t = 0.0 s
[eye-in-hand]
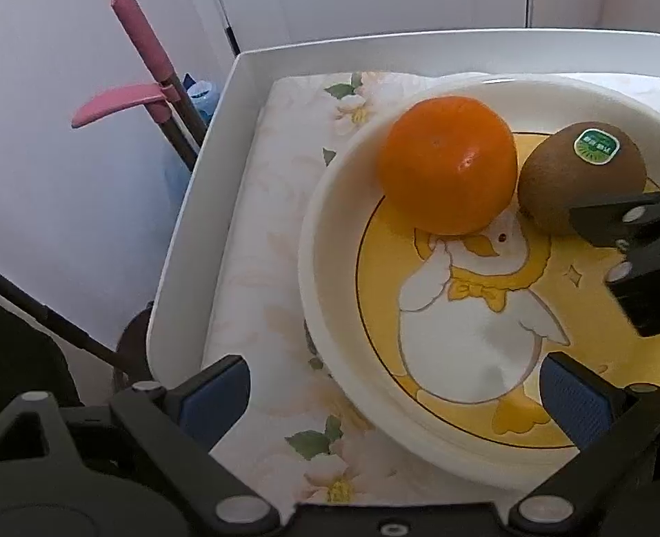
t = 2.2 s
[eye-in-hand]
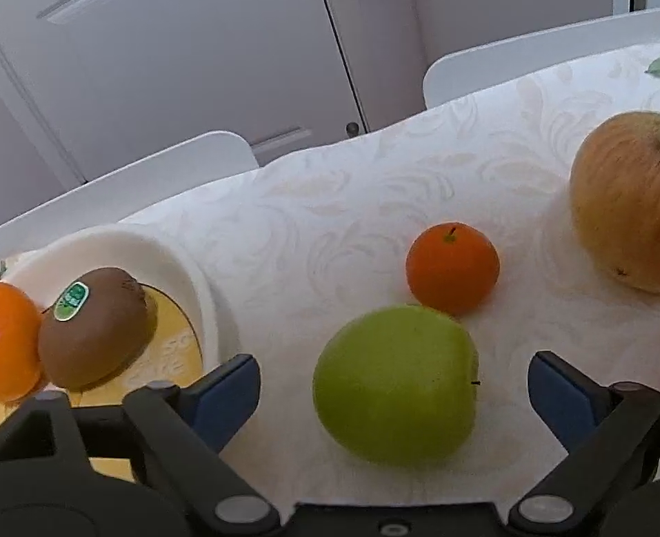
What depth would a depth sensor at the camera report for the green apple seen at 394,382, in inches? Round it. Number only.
6
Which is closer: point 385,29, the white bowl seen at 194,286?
white bowl seen at 194,286
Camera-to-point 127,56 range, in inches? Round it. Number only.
41
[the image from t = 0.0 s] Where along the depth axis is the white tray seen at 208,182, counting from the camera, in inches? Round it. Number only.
10
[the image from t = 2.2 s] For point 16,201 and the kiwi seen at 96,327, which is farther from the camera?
point 16,201
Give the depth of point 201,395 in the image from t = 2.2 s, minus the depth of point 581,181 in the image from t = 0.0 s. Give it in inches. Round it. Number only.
-3
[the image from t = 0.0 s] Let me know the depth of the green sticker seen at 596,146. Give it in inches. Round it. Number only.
8
